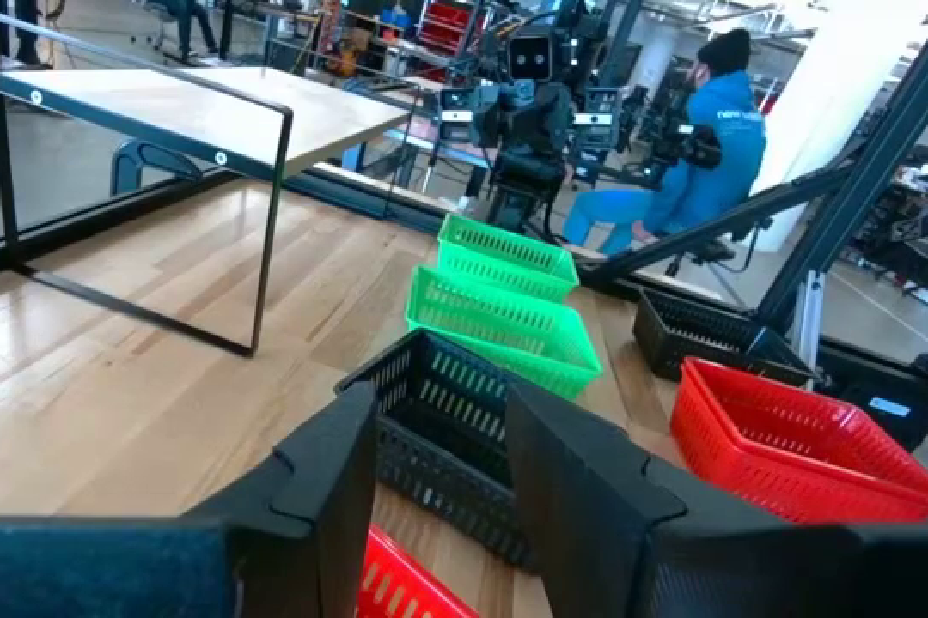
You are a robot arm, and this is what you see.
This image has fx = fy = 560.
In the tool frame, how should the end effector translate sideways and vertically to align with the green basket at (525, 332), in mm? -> 101 mm to the right / 133 mm down
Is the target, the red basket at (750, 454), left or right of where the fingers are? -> right
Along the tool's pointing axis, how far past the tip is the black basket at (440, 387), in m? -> 0.267 m
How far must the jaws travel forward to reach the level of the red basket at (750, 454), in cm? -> 21.1 cm
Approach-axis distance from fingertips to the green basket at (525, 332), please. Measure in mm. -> 376 mm
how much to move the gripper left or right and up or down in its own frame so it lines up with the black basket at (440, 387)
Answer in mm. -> 18 mm to the right / 133 mm down
